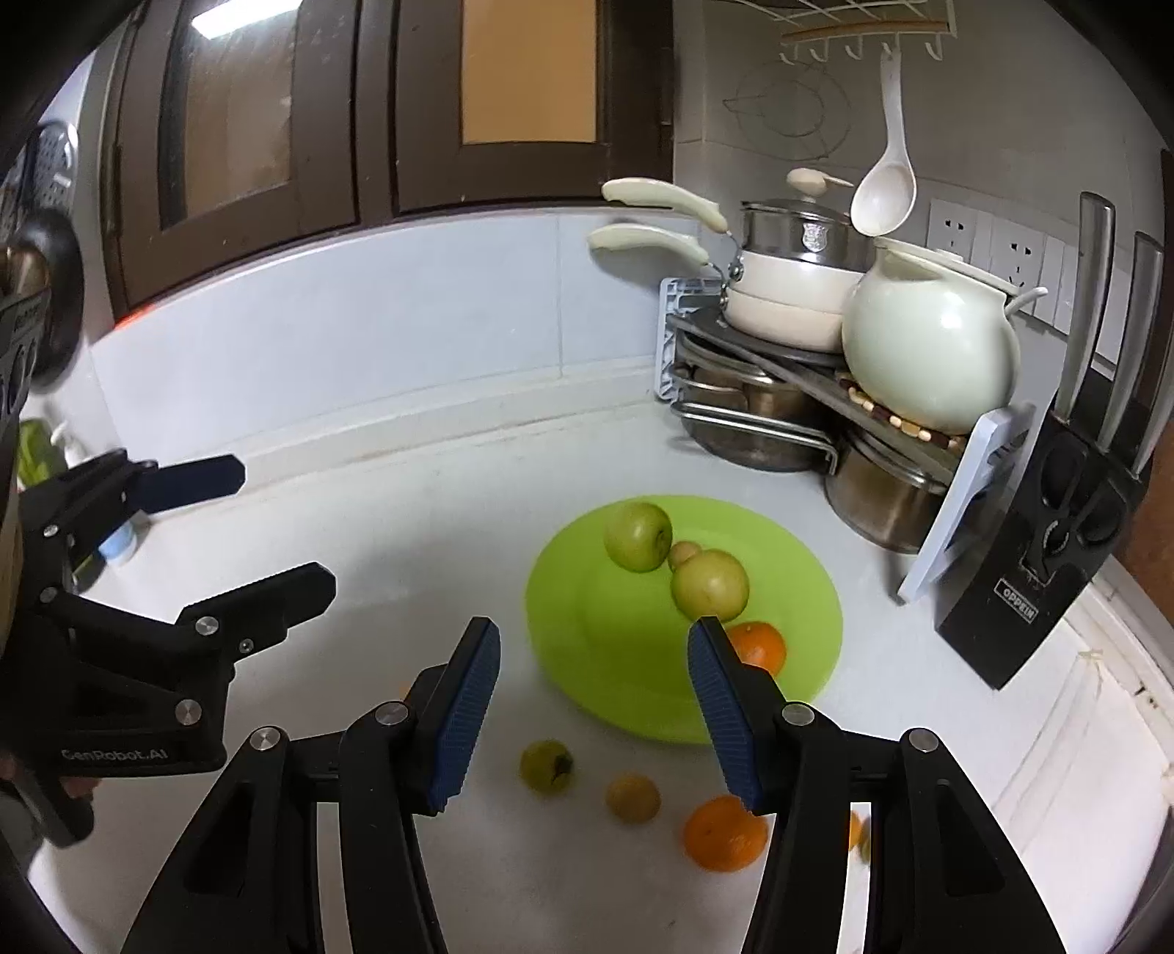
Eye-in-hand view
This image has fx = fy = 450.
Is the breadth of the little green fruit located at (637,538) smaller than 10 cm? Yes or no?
yes
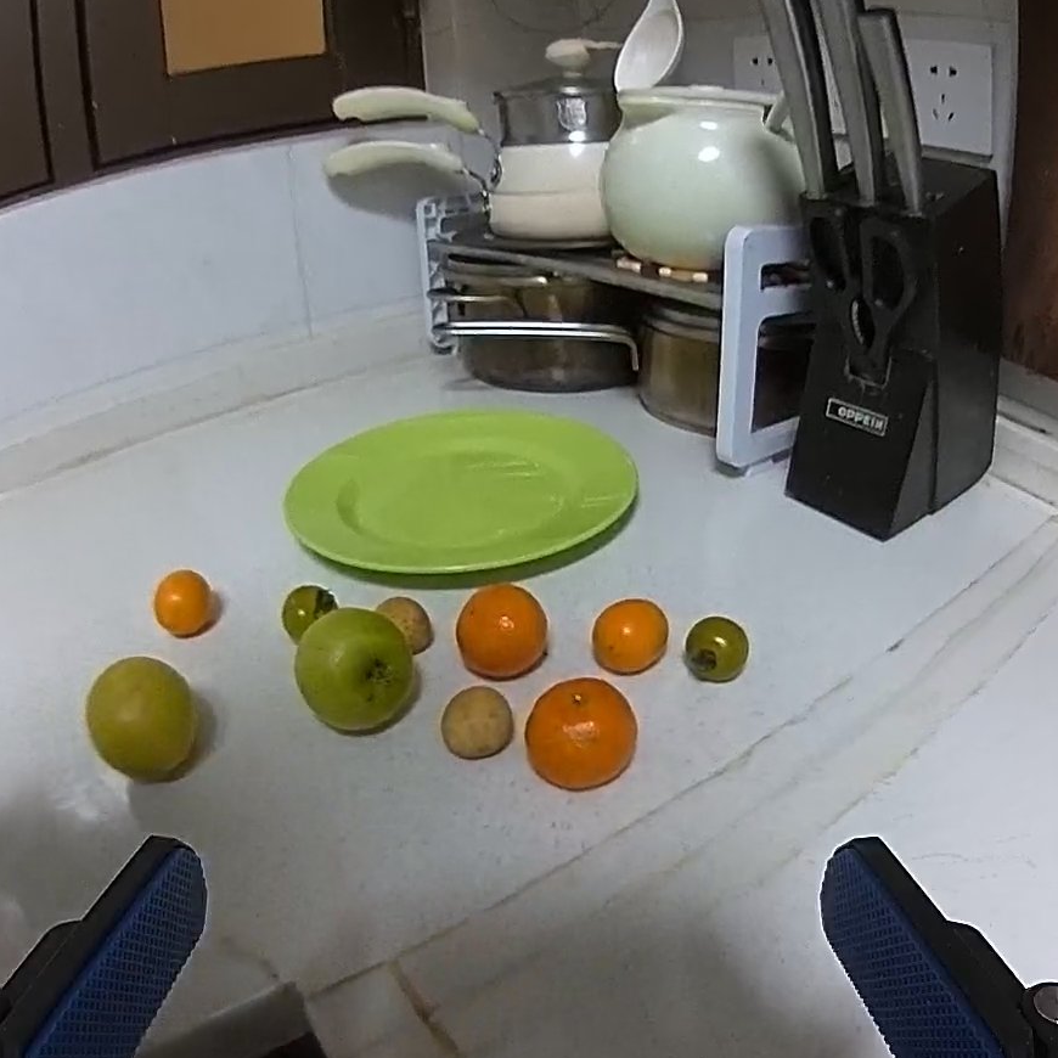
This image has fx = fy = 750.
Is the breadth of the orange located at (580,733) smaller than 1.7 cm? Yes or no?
no
